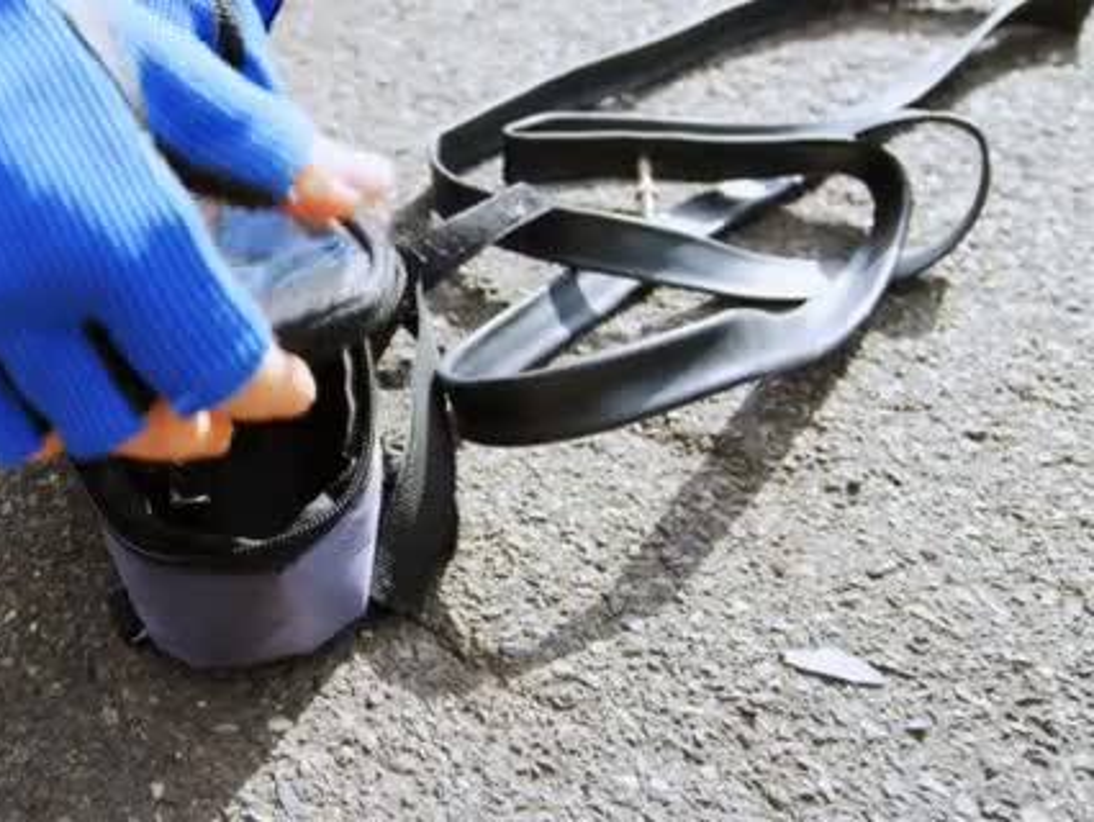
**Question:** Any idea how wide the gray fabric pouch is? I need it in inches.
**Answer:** 4.1 inches

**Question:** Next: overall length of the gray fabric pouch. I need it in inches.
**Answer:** 6.3 inches

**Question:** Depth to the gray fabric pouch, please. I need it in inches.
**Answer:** 31.3 inches

